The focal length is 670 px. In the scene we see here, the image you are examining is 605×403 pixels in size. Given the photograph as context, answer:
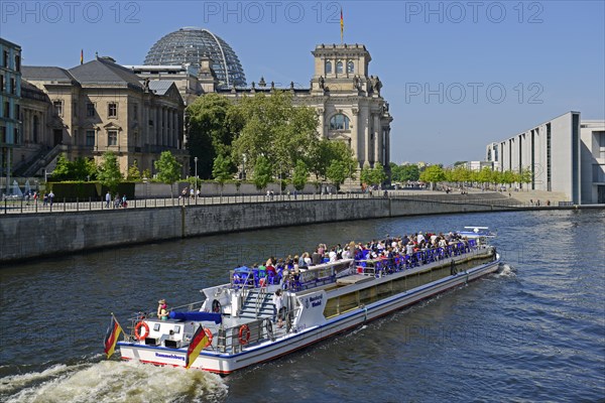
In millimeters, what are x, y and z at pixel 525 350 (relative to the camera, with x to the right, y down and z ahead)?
(9820, 6539, 29594)

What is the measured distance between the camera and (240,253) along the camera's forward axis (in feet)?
191

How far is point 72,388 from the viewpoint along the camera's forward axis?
23.1 metres

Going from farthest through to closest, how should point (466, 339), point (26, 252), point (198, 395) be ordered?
1. point (26, 252)
2. point (466, 339)
3. point (198, 395)

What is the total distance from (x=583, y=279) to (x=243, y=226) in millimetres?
41683

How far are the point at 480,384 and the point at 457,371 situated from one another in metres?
1.53

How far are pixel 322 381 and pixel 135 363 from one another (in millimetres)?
7039

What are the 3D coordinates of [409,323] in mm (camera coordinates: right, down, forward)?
(5464, 6234, 34250)

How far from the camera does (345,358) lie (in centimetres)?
2811

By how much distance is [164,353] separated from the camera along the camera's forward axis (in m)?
24.9

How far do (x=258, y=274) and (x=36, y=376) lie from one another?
10572mm

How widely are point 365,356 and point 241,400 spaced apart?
7266 millimetres

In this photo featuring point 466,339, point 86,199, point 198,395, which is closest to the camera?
point 198,395

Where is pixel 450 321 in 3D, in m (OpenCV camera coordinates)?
(7.61, 6.20, 34.66)

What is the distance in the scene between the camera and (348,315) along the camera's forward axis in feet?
105

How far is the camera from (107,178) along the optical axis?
249 ft

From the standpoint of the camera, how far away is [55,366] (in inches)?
1011

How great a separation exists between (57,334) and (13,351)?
257cm

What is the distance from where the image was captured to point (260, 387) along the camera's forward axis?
24.2 metres

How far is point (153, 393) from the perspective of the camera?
74.9ft

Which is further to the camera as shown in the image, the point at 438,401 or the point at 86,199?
the point at 86,199

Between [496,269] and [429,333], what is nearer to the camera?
[429,333]

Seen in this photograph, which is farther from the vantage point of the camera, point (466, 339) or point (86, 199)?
point (86, 199)
